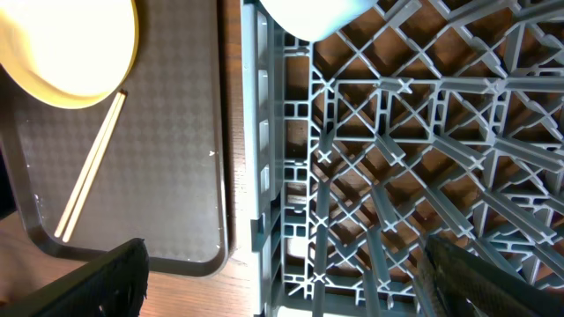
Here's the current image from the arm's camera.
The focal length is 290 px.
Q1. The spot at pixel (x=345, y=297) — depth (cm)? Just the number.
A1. 34.5

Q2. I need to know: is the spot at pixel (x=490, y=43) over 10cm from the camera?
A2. Yes

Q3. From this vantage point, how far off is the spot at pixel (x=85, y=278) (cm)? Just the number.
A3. 6.6

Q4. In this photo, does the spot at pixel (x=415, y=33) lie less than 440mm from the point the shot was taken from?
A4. Yes

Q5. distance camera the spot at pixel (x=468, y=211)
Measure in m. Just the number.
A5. 0.280

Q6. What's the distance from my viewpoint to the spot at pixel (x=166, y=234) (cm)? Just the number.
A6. 37.3

